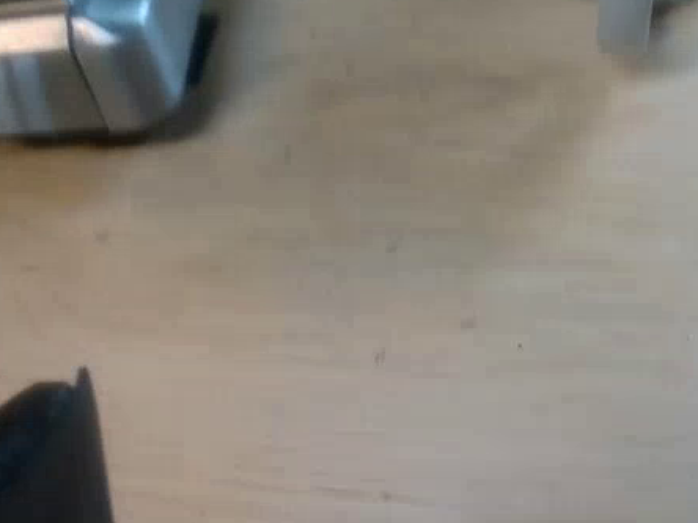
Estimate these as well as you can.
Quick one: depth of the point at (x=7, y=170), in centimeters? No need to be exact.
Estimated at 38 centimeters.
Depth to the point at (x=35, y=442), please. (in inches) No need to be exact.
4 inches, roughly.
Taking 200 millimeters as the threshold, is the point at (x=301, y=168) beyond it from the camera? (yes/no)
yes
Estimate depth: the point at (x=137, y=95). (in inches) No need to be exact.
That's 13 inches.
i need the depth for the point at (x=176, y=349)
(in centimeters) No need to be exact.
Maybe 32 centimeters.
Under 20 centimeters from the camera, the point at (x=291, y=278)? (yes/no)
no
